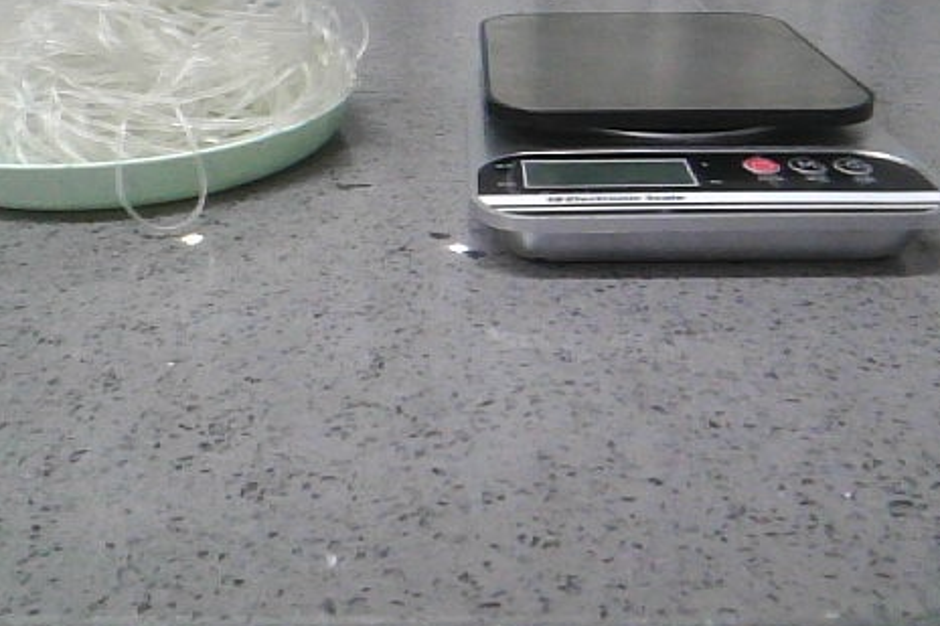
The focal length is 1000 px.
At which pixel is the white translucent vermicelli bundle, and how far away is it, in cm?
(146, 35), 35.3 cm
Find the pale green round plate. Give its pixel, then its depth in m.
(77, 146), 0.344 m
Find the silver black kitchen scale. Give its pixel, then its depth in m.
(631, 136), 0.347 m
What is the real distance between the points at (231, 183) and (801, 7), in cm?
62.1
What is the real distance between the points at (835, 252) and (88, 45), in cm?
25.8
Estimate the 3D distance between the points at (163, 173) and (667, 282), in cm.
16.8
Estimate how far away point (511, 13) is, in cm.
77.5
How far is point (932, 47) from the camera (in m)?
0.852
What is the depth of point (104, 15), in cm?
34.1
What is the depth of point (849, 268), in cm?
30.2
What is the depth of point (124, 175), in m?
0.328
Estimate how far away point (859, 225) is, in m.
0.289
